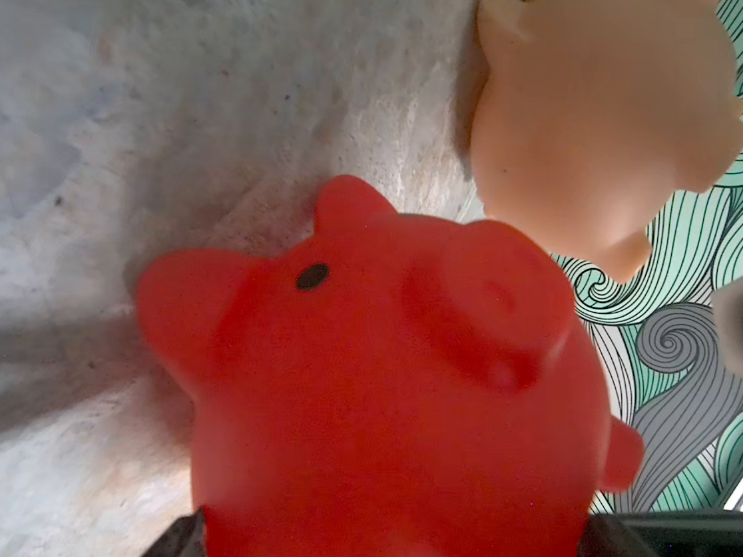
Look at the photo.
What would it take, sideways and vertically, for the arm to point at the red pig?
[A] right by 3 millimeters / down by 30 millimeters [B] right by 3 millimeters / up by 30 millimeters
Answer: B
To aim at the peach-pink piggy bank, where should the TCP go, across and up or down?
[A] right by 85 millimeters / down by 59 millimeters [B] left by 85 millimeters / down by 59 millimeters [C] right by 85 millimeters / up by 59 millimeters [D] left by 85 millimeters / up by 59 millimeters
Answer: C
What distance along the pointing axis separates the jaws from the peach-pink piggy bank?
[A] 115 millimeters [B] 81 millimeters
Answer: A
